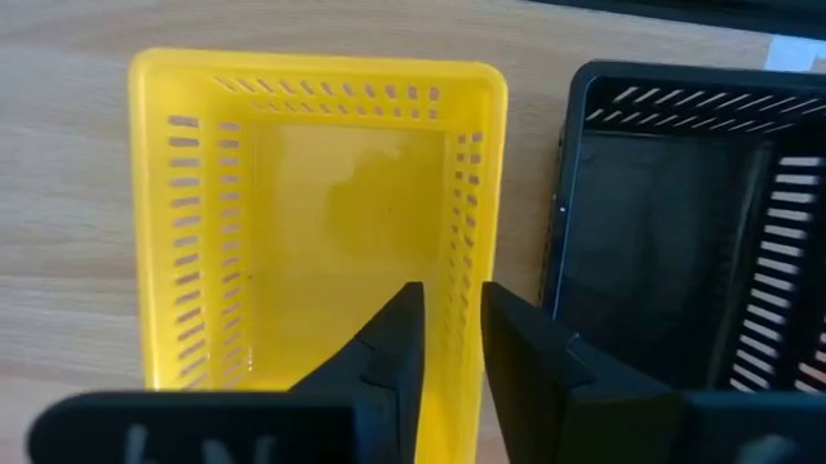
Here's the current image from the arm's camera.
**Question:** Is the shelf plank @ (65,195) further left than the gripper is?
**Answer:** Yes.

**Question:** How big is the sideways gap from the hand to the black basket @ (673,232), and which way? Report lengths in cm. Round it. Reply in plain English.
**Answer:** The off-center distance of the black basket @ (673,232) from the gripper centerline is 11 cm right.

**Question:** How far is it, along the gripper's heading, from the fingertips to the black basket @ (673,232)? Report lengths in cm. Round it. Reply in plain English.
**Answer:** In the gripper's forward direction, the gap from the tips to the black basket @ (673,232) measures 8 cm.

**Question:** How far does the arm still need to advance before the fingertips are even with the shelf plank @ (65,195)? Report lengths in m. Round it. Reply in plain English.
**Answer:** The forward distance from the fingertips along the gripper's pointing direction to the shelf plank @ (65,195) is 0.10 m.

